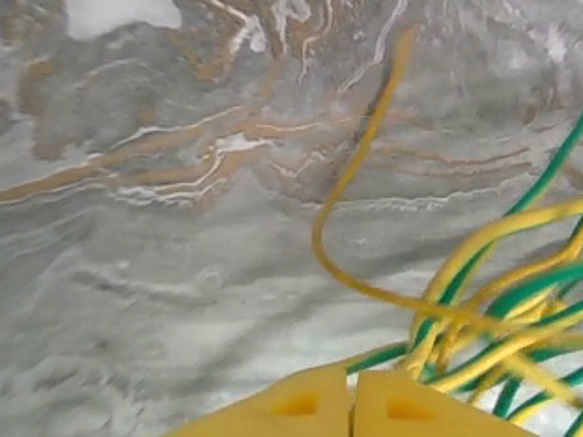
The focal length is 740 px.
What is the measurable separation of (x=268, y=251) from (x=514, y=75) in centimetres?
7.4

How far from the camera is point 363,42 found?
0.158 meters

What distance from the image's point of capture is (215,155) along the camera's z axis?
0.482 ft

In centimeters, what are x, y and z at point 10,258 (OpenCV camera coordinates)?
(-5.0, 0.7, 13.5)

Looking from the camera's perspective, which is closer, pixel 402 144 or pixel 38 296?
pixel 38 296

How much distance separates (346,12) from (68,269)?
0.256 ft

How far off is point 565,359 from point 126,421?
0.324ft

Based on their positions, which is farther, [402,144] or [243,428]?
[402,144]

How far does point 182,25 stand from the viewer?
0.478ft

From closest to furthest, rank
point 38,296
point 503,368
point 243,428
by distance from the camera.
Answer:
point 243,428
point 38,296
point 503,368

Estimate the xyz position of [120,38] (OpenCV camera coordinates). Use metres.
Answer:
(-0.033, -0.035, 0.142)

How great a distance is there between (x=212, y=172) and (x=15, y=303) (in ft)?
0.139

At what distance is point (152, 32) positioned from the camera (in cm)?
14.4

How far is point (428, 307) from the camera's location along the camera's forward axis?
15.9 cm

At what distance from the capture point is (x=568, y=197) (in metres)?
0.174

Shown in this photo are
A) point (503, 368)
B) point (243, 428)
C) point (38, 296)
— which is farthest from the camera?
point (503, 368)

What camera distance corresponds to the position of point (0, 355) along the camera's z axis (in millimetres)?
134

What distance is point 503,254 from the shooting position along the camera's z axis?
167mm

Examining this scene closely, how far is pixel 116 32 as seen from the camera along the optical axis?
0.142 m

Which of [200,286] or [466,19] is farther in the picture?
[466,19]

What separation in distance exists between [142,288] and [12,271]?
0.023m

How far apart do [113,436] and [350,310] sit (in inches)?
2.01

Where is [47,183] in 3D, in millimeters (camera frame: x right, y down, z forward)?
(-44, -7, 137)
